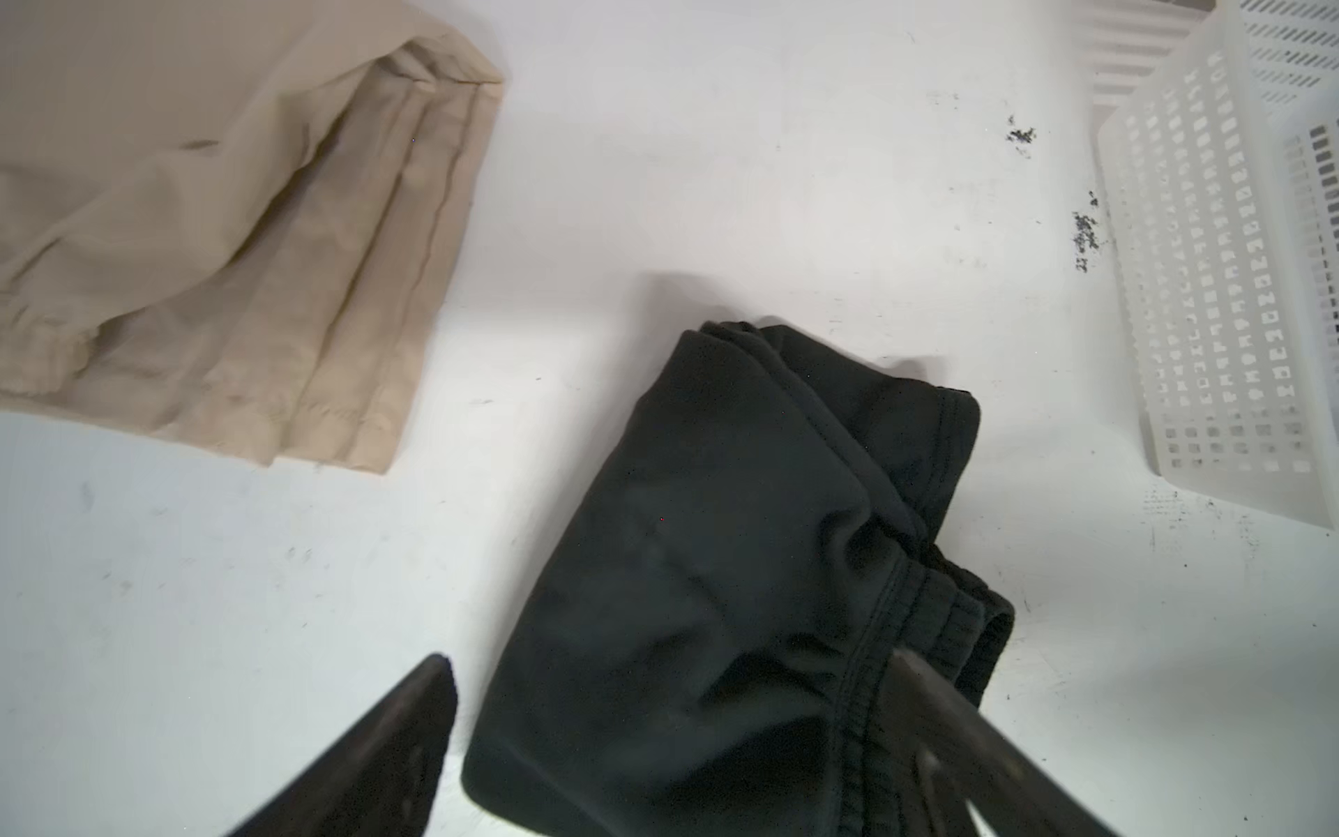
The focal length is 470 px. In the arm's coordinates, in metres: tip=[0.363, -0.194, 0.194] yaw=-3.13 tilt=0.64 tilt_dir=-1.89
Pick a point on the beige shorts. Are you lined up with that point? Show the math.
Beige shorts: pixel (217, 254)
Spot straight below the gripper: (596, 565)
Gap right in the image ~ -0.176 m
Gap up in the image ~ 0.136 m
Image right, in the arm's axes = (cos(yaw), sin(yaw)) = (cos(-3.13), sin(-3.13)) = (-1.000, -0.012)
Image up, in the arm's axes = (-sin(yaw), cos(yaw)) = (0.012, -1.000)
Move = gap right * image right + gap up * image up = -0.176 * (-1.000, -0.012) + 0.136 * (0.012, -1.000) = (0.178, -0.134) m
Target = tip + move = (0.363, -0.194) + (0.178, -0.134) = (0.541, -0.328) m
Length of the move = sqrt(0.178**2 + (-0.134)**2) = 0.223 m
Lined up (within 0.02 m)? 0.223 >= 0.02, so no
